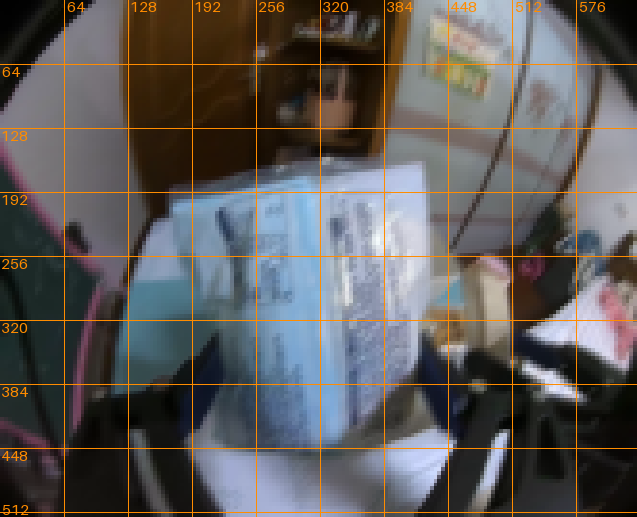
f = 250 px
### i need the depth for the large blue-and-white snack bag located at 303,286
I'd estimate 87 millimeters.

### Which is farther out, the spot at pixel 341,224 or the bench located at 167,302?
The more distant is the bench located at 167,302.

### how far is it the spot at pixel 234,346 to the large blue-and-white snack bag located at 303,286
It comes to 36 millimeters.

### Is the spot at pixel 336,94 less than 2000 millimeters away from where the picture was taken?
yes

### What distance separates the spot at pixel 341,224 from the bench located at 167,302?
Somewhere around 374 millimeters.

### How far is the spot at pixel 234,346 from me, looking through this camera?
Roughly 88 millimeters from the viewpoint.

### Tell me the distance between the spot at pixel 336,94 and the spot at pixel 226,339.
Around 1049 millimeters.

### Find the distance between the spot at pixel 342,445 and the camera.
I'd estimate 82 millimeters.

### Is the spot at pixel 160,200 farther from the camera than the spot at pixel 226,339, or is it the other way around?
The more distant is the spot at pixel 160,200.

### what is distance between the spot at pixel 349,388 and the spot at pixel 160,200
Best guess: 1805 millimeters.

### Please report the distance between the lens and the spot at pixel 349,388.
Close to 84 millimeters.

